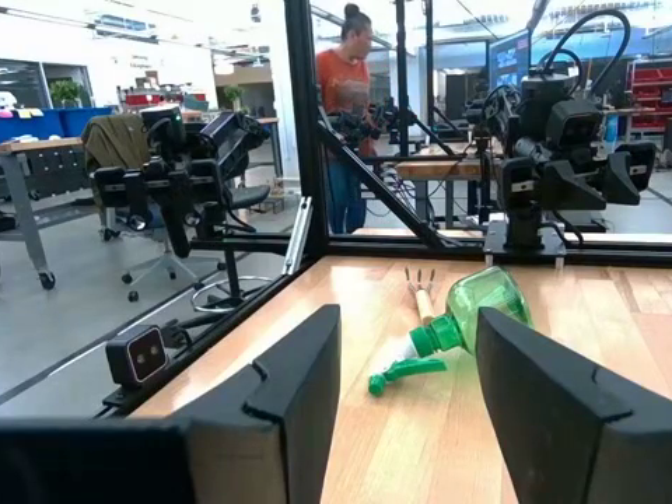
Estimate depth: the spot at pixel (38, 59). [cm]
Roughly 530.8 centimetres
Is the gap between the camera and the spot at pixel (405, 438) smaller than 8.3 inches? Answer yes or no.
No
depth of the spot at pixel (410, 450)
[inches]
Roughly 13.8 inches
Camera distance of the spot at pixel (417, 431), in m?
Roughly 0.368 metres
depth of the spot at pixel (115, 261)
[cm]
Roughly 394.5 centimetres
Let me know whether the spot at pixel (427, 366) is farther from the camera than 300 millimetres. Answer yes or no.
Yes
